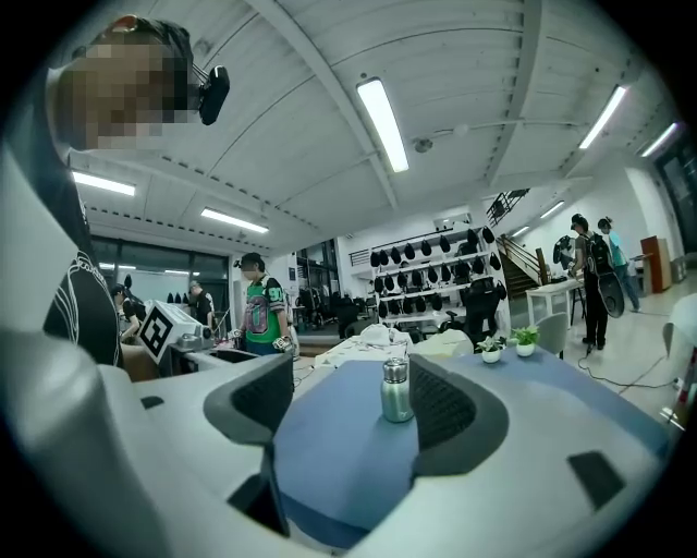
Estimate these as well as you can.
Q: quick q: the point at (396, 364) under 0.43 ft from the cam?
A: No
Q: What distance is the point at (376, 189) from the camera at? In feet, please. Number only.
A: 8.7
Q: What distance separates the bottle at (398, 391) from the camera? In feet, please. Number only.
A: 1.0
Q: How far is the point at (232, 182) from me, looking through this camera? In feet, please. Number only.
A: 6.1
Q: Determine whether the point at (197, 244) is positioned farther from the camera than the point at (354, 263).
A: No
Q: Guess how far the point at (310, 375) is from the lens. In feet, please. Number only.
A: 7.4
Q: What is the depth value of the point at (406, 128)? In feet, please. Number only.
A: 4.8
